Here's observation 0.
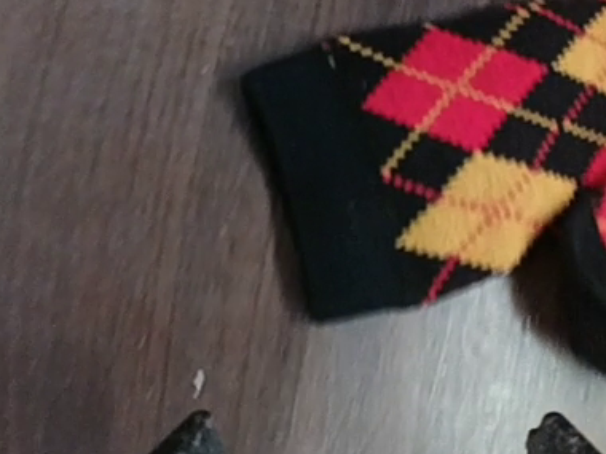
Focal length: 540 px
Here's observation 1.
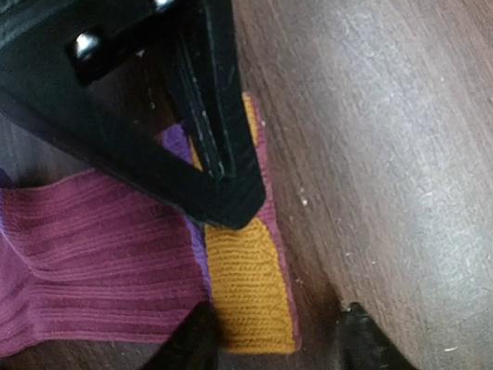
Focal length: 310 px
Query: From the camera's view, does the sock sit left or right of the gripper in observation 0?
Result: right
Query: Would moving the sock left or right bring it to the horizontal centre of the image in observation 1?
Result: right
